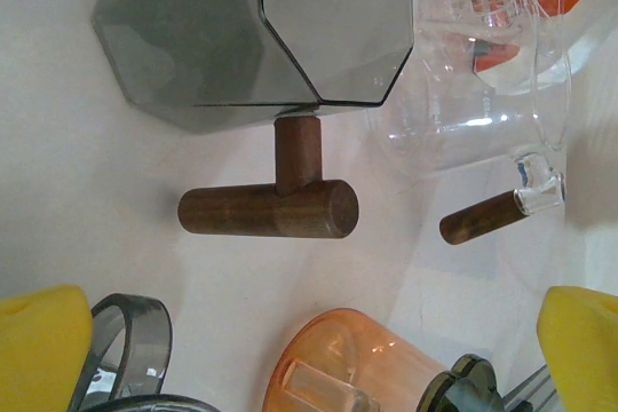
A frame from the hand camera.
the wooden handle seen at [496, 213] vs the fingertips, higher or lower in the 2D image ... higher
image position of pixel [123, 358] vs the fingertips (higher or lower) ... lower
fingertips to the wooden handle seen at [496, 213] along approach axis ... 0.184 meters
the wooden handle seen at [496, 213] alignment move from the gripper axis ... 0.125 meters right, 0.103 meters down
